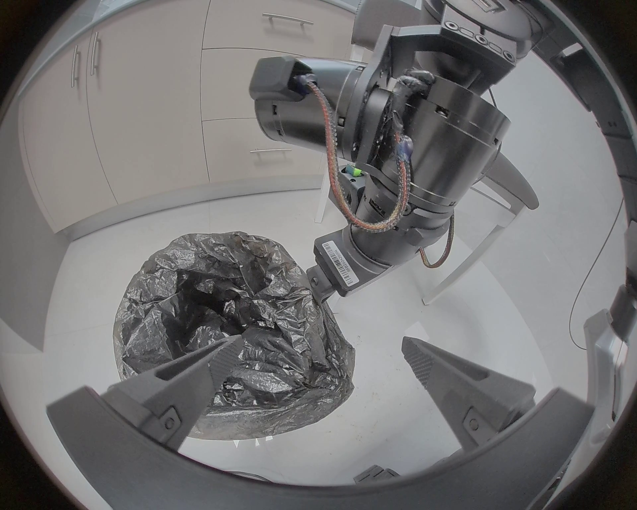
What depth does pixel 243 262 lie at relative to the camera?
0.662ft

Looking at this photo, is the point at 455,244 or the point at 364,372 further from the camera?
the point at 455,244

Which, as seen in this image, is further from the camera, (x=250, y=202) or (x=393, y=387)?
(x=250, y=202)

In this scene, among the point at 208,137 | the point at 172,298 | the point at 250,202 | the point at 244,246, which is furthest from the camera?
the point at 250,202

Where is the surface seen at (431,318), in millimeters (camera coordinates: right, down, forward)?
(376, 210, 486)

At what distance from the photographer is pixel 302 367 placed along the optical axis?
0.14 meters

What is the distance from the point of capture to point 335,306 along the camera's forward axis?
461mm

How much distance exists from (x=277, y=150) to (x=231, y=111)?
0.714 ft

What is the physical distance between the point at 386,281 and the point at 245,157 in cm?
65.9

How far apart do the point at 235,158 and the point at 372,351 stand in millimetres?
742

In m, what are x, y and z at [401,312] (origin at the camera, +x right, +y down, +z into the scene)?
(0.257, 0.176, 0.483)

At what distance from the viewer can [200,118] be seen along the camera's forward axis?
366mm

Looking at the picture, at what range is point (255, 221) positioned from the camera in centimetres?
61.4

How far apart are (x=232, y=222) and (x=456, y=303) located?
0.92 metres

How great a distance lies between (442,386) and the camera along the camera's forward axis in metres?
0.05

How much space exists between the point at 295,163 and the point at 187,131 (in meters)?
0.41

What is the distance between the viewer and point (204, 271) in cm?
17.2

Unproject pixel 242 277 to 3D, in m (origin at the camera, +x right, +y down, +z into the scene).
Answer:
(-0.096, 0.027, 0.206)

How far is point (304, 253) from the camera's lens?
56.1 centimetres

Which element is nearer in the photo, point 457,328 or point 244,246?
point 244,246

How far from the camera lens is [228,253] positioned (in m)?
0.19

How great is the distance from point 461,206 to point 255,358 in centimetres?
123.5

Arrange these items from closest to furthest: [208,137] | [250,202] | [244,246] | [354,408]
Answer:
[244,246] → [354,408] → [208,137] → [250,202]
